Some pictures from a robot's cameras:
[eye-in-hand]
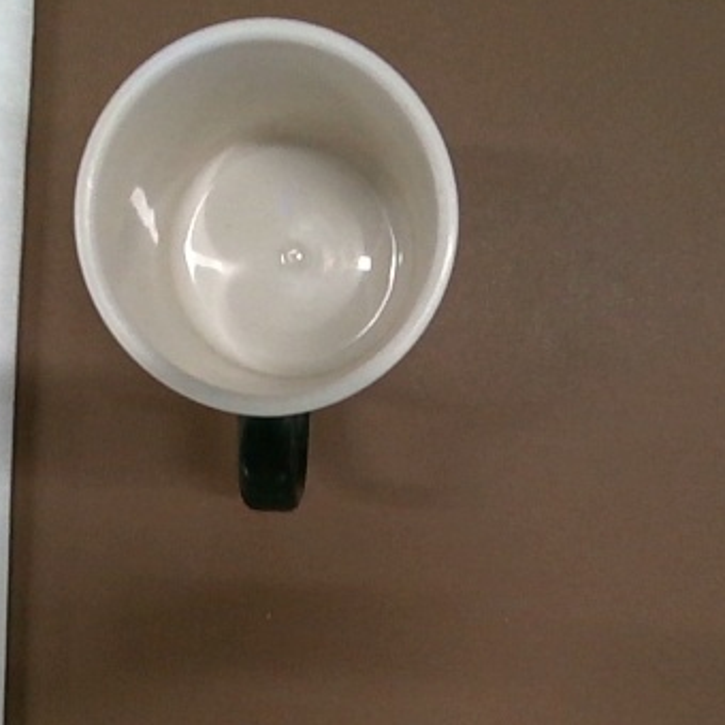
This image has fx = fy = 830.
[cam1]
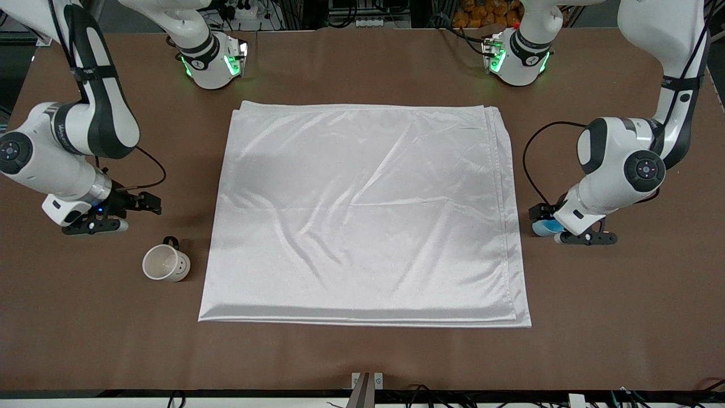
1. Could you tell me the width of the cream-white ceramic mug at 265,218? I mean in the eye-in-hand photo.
9.5 cm
